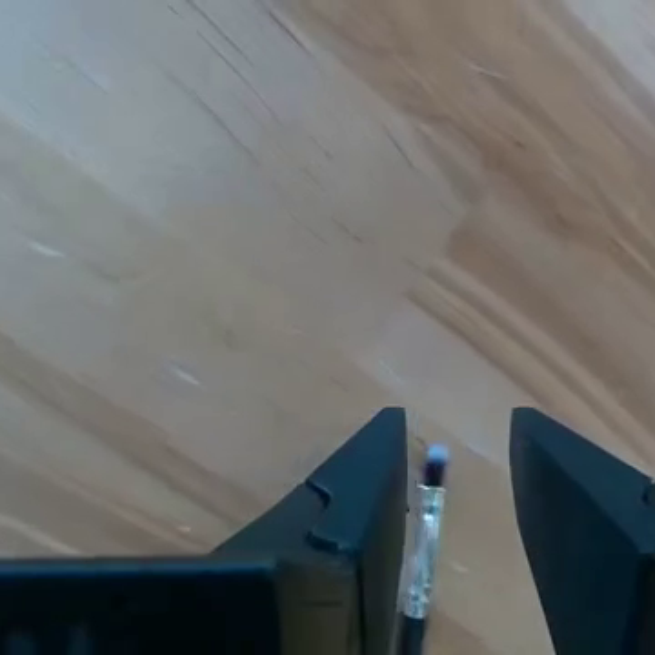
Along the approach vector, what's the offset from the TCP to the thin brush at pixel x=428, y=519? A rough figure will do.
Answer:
Around 1cm forward.
